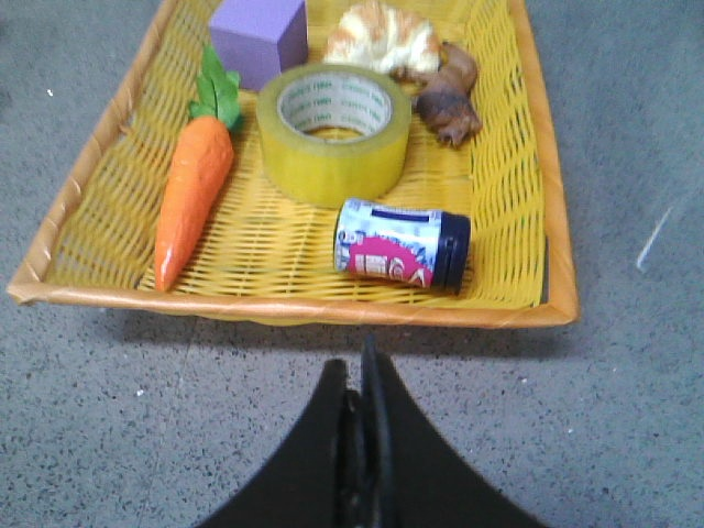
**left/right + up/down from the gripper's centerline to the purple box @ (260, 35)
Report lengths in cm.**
left by 7.3 centimetres, up by 7.9 centimetres

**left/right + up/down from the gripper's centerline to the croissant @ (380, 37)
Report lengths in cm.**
right by 2.0 centimetres, up by 7.8 centimetres

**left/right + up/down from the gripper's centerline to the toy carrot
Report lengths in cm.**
left by 10.5 centimetres, up by 0.1 centimetres

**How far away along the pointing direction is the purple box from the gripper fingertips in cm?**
about 34.9 centimetres

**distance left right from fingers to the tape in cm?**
left by 2.3 centimetres

